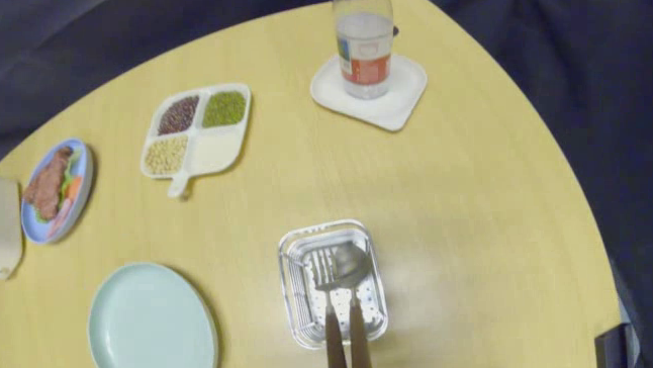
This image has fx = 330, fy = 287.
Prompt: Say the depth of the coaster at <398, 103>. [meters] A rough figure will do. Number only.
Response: 0.41

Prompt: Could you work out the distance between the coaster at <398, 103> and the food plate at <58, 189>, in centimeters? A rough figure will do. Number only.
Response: 56

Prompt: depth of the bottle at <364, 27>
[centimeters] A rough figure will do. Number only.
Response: 30

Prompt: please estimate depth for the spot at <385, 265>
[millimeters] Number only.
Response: 321

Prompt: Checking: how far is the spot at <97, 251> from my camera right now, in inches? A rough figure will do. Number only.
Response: 15

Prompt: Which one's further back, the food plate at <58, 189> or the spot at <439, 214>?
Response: food plate at <58, 189>

